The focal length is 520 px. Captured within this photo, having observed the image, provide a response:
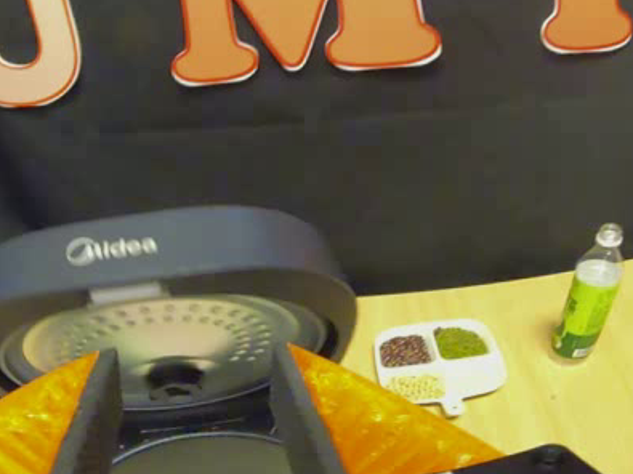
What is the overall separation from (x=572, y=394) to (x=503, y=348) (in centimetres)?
14.0

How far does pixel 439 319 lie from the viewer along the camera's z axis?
0.764 m

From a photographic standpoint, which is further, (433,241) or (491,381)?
(433,241)

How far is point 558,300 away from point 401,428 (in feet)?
2.499

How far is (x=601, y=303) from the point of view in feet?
1.843

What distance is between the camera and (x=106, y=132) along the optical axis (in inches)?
29.16

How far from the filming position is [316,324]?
310 millimetres

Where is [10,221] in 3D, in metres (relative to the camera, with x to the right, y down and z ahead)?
(-0.622, -0.015, 0.919)

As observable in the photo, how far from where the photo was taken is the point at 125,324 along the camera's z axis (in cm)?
27.6

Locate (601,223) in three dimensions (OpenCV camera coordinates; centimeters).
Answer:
(49.9, 0.2, 79.3)

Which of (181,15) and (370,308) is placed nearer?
(181,15)

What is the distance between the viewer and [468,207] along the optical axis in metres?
0.776

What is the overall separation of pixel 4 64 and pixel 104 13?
0.735ft

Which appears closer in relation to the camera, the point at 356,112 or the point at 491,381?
the point at 491,381

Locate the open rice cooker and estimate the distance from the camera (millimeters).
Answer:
(177, 453), 396 millimeters

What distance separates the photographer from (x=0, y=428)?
0.298 feet

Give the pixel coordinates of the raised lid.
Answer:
[153, 313]

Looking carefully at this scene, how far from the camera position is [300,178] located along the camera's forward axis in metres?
0.763

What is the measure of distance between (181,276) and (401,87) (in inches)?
21.97
